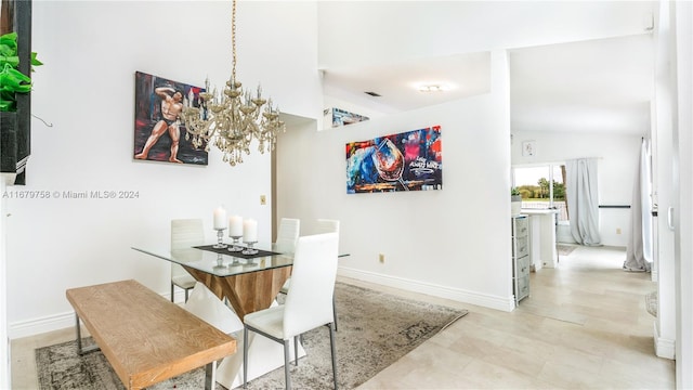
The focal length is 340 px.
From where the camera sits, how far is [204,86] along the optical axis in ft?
13.0

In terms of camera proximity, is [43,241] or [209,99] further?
[43,241]

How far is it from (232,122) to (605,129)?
711 cm

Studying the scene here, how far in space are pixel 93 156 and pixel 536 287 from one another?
5010 mm

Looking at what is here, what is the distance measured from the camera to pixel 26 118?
90 centimetres

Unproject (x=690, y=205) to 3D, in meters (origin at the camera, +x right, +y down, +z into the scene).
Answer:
(1.11, 0.03, 1.10)

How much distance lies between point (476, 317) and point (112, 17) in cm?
448

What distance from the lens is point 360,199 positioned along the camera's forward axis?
4.60 metres

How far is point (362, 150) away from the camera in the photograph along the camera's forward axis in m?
4.48

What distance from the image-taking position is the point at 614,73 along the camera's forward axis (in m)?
3.55

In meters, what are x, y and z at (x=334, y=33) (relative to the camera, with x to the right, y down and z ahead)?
(-0.18, -2.31, 4.88)

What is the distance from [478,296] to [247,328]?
2460mm

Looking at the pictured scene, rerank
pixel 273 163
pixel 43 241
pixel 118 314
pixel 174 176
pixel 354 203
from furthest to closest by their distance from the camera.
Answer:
pixel 273 163 → pixel 354 203 → pixel 174 176 → pixel 43 241 → pixel 118 314

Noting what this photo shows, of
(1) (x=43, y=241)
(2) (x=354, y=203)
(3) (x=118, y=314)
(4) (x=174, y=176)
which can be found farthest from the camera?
(2) (x=354, y=203)

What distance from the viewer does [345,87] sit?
18.4 ft

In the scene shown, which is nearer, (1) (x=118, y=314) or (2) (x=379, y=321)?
(1) (x=118, y=314)

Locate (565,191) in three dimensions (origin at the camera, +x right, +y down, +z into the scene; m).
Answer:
(4.95, -0.09, 7.73)

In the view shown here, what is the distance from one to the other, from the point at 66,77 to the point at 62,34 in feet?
1.25

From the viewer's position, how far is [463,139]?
360 cm

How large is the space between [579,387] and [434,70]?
366cm

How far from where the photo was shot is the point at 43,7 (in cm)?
295

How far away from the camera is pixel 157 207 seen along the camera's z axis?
361cm

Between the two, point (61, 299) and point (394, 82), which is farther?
point (394, 82)
